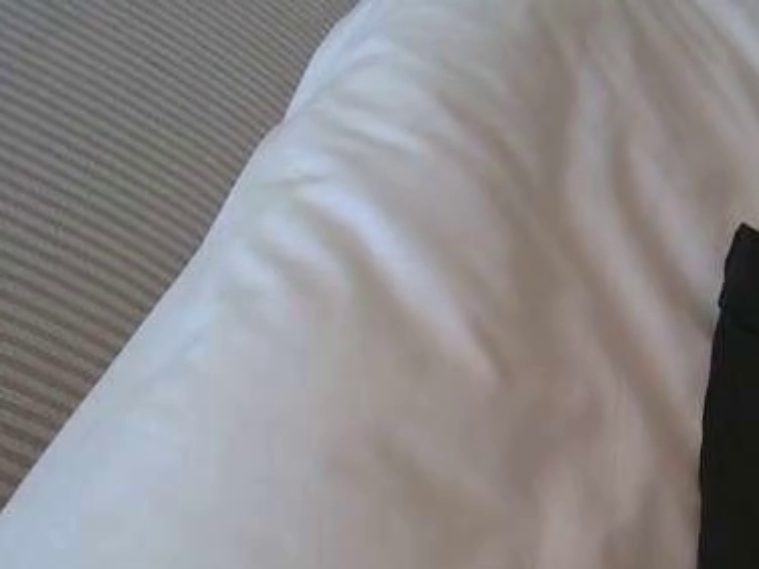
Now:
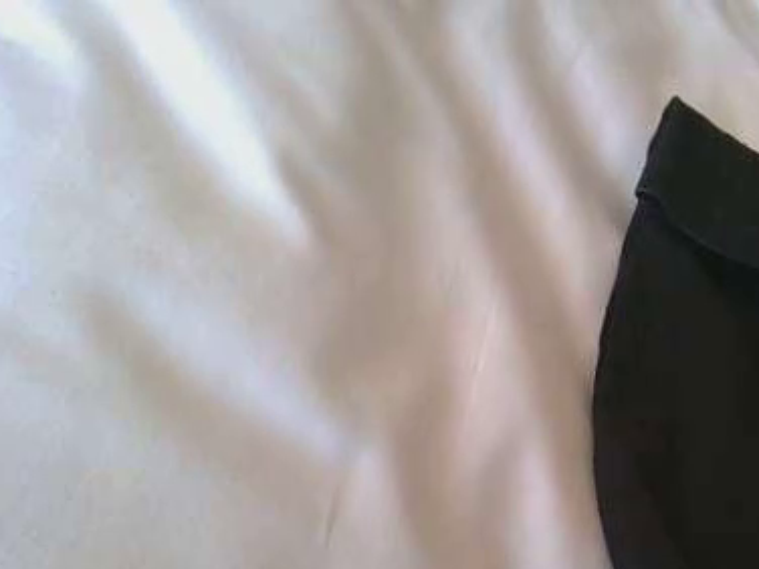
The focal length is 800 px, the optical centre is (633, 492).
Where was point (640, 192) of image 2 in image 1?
[722, 304]
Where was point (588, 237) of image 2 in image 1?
[683, 343]
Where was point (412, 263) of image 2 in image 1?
[561, 384]
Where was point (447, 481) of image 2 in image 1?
[601, 544]
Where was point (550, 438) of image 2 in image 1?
[668, 507]
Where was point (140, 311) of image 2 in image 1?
[402, 442]
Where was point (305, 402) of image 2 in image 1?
[506, 495]
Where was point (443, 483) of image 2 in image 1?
[598, 545]
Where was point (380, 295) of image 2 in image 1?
[543, 412]
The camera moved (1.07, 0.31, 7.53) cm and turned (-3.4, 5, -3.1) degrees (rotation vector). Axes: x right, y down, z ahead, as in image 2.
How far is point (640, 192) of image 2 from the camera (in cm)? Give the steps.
Match in image 1: (722, 304)
Lens distortion: small
Without the rotation = (722, 304) rotated by (3.4, -5, 3.1) degrees = (664, 258)
Disparity in y = 258 − 192 = 66 px
Pixels from centre = 258 − 492 = -234 px
Depth = (focal length × move down − pixels from centre × move ahead) / disparity = (800 × 0.31 − (-234) × 7.53) / 66 = (248 − (-1762.02)) / 66 = 2010.02 / 66 = 30.5 cm
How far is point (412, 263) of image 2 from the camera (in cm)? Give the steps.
Match in image 1: (561, 384)
Lens distortion: small
Without the rotation = (561, 384) rotated by (3.4, -5, 3.1) degrees = (496, 328)
Disparity in x = 496 − 412 = 84 px
Pixels from centre = 496 − 633 = -137 px
Depth = (focal length × move right − pixels from centre × move ahead) / disparity = (800 × 1.07 − (-137) × 7.53) / 84 = (856 − (-1031.61)) / 84 = 1887.61 / 84 = 22.5 cm
